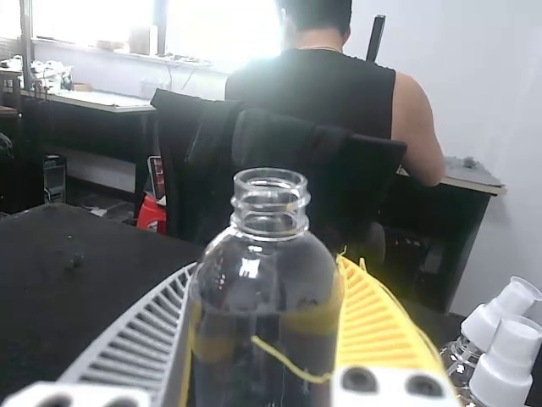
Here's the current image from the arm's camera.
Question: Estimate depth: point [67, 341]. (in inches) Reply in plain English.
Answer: From where the picture was taken, point [67, 341] is about 12.5 inches away.

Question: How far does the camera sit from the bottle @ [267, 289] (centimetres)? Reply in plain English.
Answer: The bottle @ [267, 289] appears at a camera distance of 9.6 centimetres.

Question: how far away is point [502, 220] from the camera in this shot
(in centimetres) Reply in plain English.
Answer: Point [502, 220] lies at roughly 147.7 centimetres from the camera.

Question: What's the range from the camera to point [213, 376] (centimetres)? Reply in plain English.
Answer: The depth of point [213, 376] is 10.1 centimetres.

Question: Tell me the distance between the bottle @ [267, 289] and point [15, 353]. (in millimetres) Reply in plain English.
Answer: The straight-line distance between the bottle @ [267, 289] and point [15, 353] is 289 millimetres.

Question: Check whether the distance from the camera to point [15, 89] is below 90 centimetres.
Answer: no

